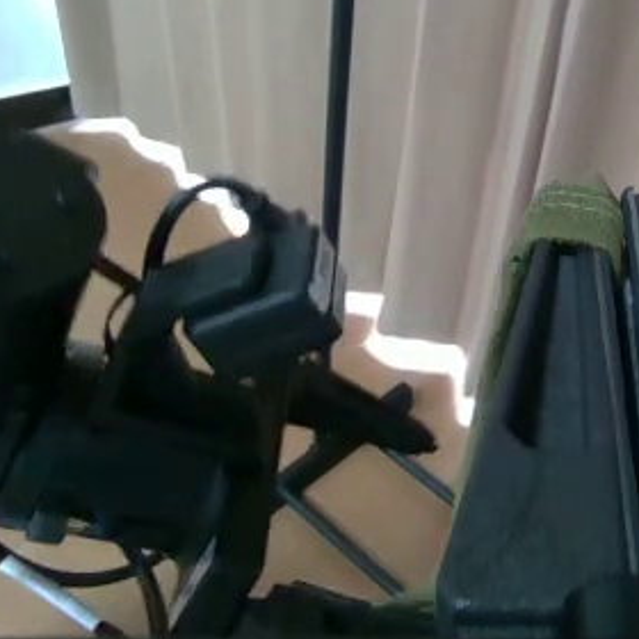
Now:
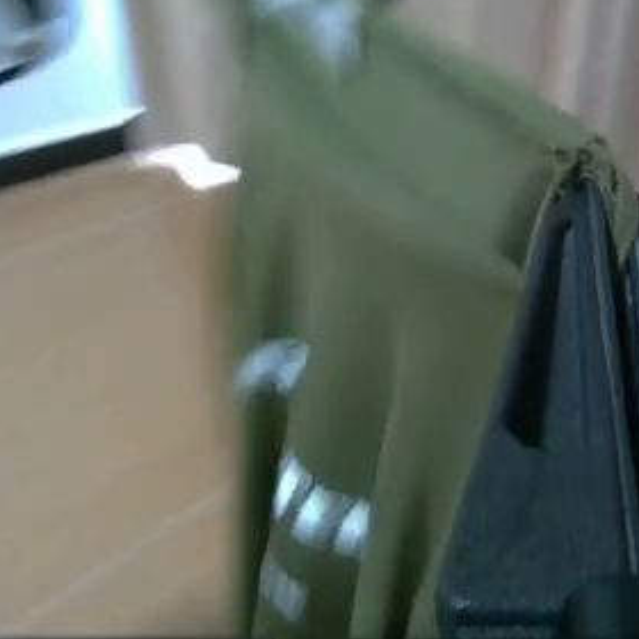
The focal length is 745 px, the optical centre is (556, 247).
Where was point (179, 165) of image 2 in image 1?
[120, 132]
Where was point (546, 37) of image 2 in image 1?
[509, 8]
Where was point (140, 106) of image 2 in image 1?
[63, 76]
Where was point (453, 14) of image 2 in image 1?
out of view
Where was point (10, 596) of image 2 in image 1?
out of view
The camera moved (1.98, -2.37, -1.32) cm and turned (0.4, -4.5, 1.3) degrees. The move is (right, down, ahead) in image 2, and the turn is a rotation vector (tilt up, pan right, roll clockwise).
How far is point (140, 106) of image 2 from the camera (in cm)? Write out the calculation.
In image 1: (63, 76)
Lens distortion: small
Without the rotation = (63, 76) rotated by (-0.4, 4.5, -1.3) degrees = (140, 99)
Disparity in y = 99 - 106 = -7 px, too small to triangulate
Depth ≈ 158.8 cm
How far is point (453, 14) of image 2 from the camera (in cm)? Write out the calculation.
In image 1: out of view, so can't triangulate
Depth ≈ 100.2 cm
